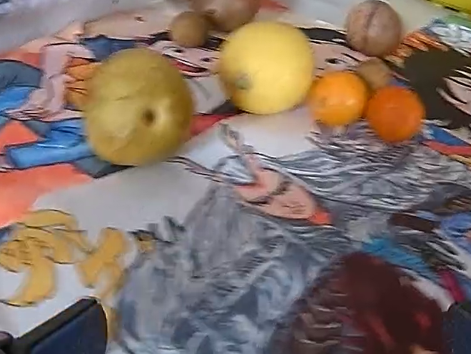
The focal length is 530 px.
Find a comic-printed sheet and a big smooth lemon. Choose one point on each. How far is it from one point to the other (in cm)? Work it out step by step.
Comic-printed sheet: pixel (276, 278), depth ≈ 19.4 cm
Big smooth lemon: pixel (264, 59), depth ≈ 27.8 cm
Difference in the image plane ≈ 10.0 cm
Depth difference = 27.8 - 19.4 = 8.4 cm
Distance = √(difference in the image plane² + depth difference²) = √(10.0² + 8.4²) = 13.1 cm
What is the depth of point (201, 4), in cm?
38.7
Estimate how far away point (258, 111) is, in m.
0.29
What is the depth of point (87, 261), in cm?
17.7
